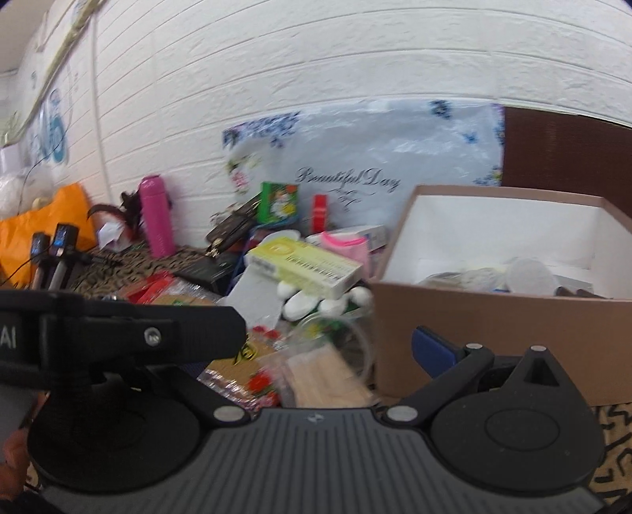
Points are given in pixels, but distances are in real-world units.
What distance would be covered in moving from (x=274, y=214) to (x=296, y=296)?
171mm

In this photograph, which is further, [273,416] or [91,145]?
[91,145]

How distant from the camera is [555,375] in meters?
0.064

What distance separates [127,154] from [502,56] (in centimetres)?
87.5

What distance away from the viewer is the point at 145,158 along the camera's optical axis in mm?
627

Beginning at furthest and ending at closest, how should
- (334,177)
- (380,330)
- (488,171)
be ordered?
(334,177), (488,171), (380,330)

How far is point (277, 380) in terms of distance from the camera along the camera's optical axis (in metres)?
0.228

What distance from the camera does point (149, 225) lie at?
23.44 inches

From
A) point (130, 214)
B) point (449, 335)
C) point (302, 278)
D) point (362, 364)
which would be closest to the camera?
point (449, 335)

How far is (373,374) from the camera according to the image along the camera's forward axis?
0.241 metres

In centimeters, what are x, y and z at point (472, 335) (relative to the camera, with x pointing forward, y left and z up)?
(16.4, -9.8, -4.8)

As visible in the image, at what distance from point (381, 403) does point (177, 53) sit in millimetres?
717

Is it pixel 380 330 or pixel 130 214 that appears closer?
pixel 380 330

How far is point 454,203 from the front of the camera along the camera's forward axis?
0.370m

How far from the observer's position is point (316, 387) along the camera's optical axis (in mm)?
220

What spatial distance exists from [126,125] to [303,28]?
546mm

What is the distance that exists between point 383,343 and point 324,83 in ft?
1.330

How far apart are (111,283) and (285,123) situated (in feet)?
1.523

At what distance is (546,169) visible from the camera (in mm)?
306

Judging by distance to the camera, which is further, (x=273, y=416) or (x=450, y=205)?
(x=450, y=205)

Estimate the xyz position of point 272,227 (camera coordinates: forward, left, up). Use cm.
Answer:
(43.5, 6.8, 4.8)

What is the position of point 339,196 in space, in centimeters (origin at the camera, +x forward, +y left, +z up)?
(46.5, -3.5, 10.2)

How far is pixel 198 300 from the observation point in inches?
12.73
